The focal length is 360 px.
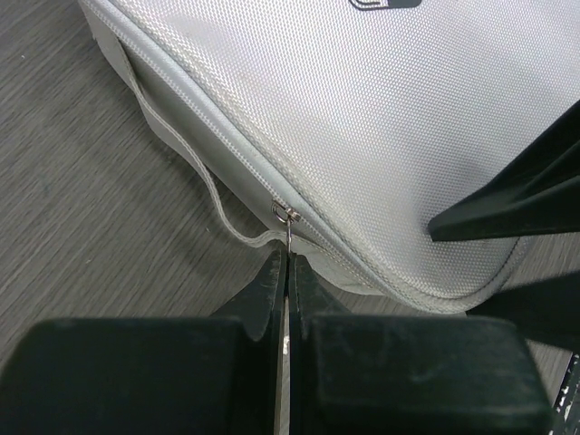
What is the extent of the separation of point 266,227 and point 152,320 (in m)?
0.185

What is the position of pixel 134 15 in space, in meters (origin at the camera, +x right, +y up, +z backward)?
(-0.056, 0.074, -0.127)

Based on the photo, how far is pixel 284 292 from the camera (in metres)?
0.110

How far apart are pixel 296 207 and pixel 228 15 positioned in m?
0.082

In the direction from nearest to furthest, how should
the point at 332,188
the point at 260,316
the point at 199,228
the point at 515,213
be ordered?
1. the point at 260,316
2. the point at 515,213
3. the point at 332,188
4. the point at 199,228

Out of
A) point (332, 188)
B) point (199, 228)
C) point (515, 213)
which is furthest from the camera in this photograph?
point (199, 228)

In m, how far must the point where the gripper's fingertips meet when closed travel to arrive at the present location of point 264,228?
0.072

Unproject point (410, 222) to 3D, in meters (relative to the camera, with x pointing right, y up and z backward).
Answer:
(0.048, -0.001, -0.143)

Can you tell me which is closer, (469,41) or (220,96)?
(220,96)

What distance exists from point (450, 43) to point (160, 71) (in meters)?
0.131

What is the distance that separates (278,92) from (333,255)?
0.069 m

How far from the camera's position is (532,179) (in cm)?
12.3

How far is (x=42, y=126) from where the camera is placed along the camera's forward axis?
0.197m

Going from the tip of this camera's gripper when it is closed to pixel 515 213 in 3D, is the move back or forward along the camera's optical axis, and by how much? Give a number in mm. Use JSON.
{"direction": "back", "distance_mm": 38}

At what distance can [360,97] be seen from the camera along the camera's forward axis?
0.490ft

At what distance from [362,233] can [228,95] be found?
72 millimetres

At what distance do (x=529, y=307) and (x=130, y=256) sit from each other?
19.1 cm

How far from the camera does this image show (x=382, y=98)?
0.152m

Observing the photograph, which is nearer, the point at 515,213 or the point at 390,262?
the point at 515,213

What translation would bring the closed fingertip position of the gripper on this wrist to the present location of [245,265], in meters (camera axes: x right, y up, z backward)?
(-0.025, -0.011, -0.063)

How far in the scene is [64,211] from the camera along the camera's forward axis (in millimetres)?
193

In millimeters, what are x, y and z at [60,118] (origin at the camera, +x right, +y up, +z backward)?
(-131, 58, -200)

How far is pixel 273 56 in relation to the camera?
0.143 m

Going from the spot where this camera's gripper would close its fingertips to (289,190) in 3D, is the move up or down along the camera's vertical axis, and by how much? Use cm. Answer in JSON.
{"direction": "up", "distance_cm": 2.8}

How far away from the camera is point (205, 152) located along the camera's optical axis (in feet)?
0.581

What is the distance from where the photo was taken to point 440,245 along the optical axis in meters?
0.145
